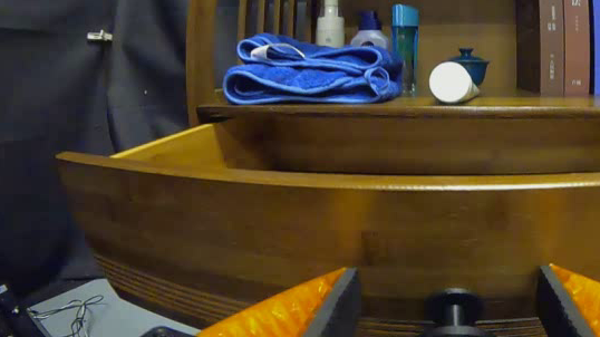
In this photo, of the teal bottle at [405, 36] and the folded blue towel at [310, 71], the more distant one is the teal bottle.
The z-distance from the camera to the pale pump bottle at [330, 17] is 52.0 centimeters.
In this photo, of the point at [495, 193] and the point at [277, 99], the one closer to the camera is the point at [495, 193].
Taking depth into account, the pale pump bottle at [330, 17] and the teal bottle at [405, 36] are 12.6 centimeters apart.
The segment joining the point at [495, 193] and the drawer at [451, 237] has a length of 2.9 centimeters.
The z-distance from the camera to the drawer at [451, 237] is 13.9 centimeters.
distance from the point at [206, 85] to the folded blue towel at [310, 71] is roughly 12.7 centimeters
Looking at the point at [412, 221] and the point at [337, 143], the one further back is the point at [337, 143].
